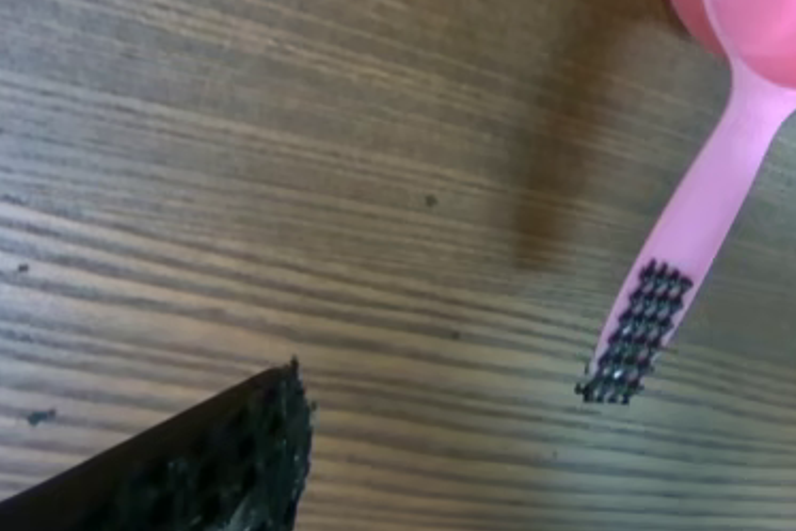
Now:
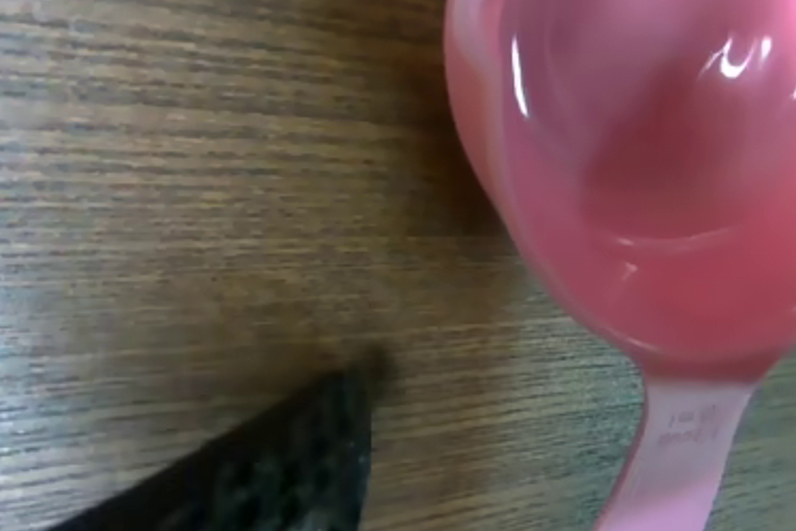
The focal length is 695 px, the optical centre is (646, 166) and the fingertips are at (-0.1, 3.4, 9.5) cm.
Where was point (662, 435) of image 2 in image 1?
[732, 125]
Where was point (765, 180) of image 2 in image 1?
out of view
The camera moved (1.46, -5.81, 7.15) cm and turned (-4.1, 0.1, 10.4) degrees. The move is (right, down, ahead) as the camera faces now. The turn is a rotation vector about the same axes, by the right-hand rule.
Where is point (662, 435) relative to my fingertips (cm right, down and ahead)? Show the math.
In image 1: (732, 125)
Lens distortion: small
Without the rotation = (732, 125) rotated by (4.1, -0.1, -10.4) degrees = (718, 60)
Disparity in y = 60 − 435 = -375 px
Pixels from centre = 60 − 166 = -106 px
Depth = (focal length × move down − pixels from centre × move ahead) / disparity = (695 × (-5.81) − (-106) × 7.15) / (-375) = (-4037.95 − (-757.9)) / (-375) = -3280.05 / (-375) = 8.7 cm
Right of the camera = (x − centre x) × depth / focal length = (662 − 646) × 8.7 / 695 = 0.2 cm
Down from the camera = (y − centre y) × depth / focal length = (435 − 166) × 8.7 / 695 = 3.4 cm
Offset = (right, down, depth) − fingertips = (0.2, 3.4, 8.7) − (-0.1, 3.4, 9.5) = (0.3, 0.0, -0.8) cm
Would closing now pinch that exact spot? yes
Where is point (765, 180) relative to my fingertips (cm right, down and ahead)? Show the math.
In image 1: out of view, so can't triangulate
Estimated depth ≈ 11.1 cm
Right of the camera = (x − centre x) × depth / focal length = (765 − 646) × 11.1 / 695 = 1.9 cm
Down from the camera = (y − centre y) × depth / focal length = (180 − 166) × 11.1 / 695 = 0.2 cm
Offset = (right, down, depth) − fingertips = (1.9, 0.2, 11.1) − (-0.1, 3.4, 9.5) = (2.0, -3.2, 1.6) cm
Would closing now pinch that exact spot? no
